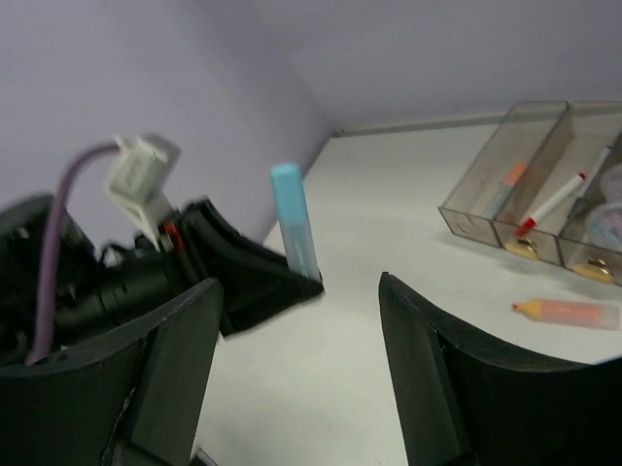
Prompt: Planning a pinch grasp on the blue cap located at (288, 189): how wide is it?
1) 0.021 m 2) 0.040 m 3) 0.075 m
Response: 1

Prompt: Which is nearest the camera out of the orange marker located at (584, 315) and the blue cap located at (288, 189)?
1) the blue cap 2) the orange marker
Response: 1

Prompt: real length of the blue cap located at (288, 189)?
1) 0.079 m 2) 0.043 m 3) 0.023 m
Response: 2

